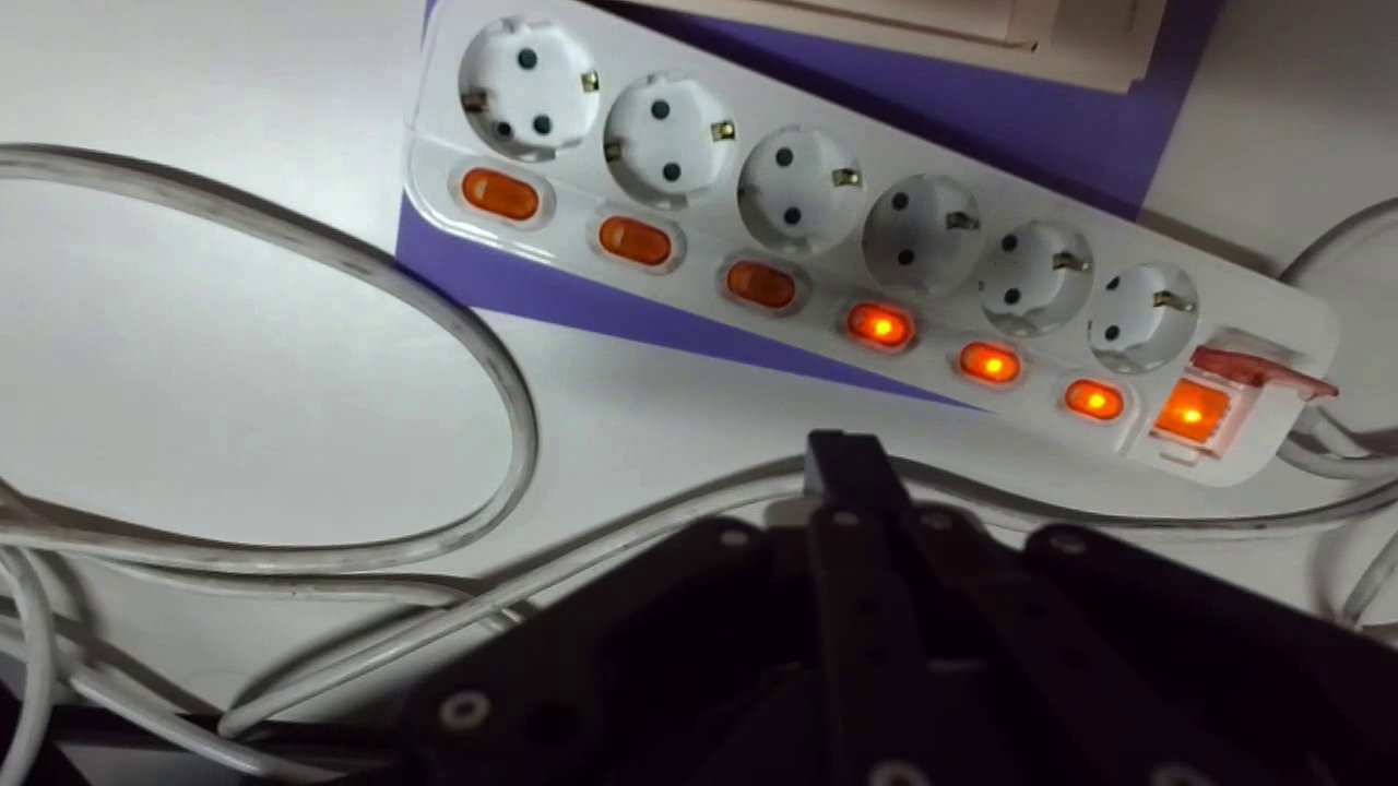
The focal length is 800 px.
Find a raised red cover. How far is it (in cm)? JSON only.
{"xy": [1260, 370], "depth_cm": 27.8}
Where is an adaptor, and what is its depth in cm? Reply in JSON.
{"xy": [846, 261], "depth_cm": 25.3}
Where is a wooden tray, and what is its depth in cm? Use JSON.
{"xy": [1076, 40], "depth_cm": 24.7}
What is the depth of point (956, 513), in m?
0.13
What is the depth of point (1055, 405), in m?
0.28
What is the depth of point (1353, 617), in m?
0.35
